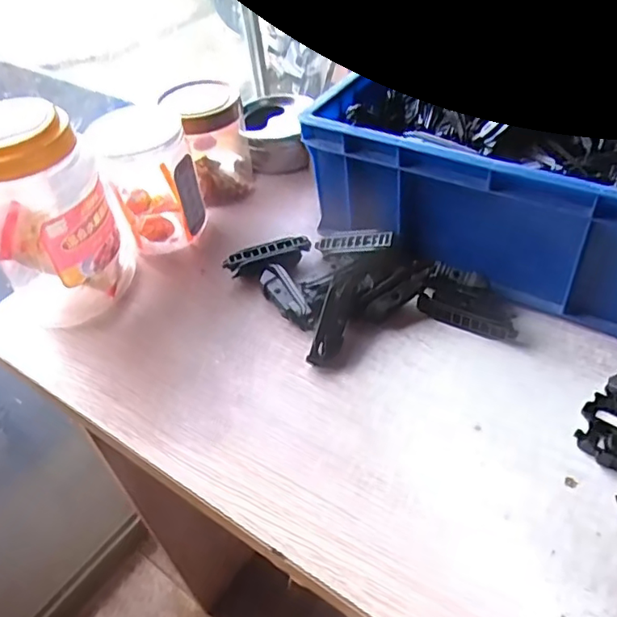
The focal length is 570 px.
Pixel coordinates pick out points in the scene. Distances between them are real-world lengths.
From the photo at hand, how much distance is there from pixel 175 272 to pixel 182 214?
0.185 ft

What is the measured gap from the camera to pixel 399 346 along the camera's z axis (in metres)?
0.46

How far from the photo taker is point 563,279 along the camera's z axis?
43.0 cm

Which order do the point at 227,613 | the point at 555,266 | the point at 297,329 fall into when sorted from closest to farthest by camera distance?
1. the point at 555,266
2. the point at 297,329
3. the point at 227,613

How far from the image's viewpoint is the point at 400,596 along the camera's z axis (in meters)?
0.33

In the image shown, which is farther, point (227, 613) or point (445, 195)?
point (227, 613)

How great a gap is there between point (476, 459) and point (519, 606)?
91 millimetres

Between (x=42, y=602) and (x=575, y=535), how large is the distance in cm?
99.6

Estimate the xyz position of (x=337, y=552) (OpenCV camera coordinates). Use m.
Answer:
(0.017, 0.149, 0.349)

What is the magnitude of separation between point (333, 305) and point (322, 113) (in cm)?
16.9

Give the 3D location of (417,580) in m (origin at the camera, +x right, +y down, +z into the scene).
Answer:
(0.063, 0.158, 0.334)

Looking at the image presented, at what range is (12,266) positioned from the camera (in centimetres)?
49.4

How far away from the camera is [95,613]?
3.522 feet

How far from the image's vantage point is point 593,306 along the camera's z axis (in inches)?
16.89

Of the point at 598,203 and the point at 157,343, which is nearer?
the point at 598,203

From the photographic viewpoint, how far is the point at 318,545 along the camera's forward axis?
35.3 cm

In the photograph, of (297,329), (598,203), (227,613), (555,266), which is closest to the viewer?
(598,203)

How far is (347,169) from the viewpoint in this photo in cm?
47.7

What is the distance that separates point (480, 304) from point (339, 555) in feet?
0.75

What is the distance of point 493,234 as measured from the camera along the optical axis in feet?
1.48

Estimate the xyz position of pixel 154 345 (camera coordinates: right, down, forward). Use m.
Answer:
(-0.132, 0.031, 0.490)

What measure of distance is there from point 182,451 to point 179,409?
0.04 m

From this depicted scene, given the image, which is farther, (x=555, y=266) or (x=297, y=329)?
(x=297, y=329)
